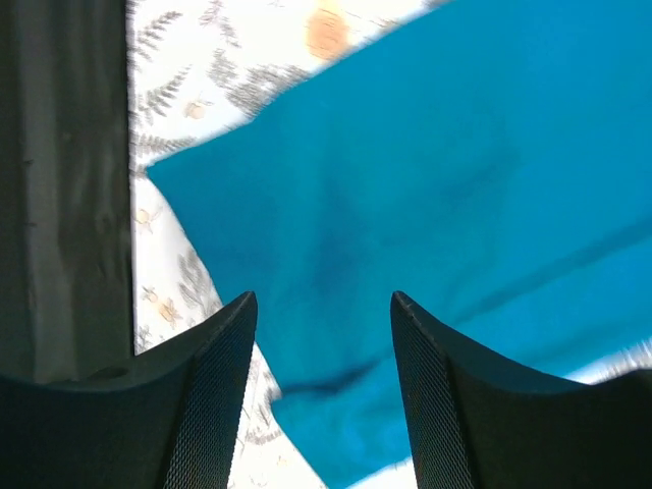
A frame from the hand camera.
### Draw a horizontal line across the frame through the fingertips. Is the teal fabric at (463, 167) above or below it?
Above

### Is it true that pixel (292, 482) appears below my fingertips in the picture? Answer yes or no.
Yes

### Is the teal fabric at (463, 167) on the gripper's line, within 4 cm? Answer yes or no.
No

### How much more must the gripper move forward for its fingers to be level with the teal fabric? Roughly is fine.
Approximately 11 cm

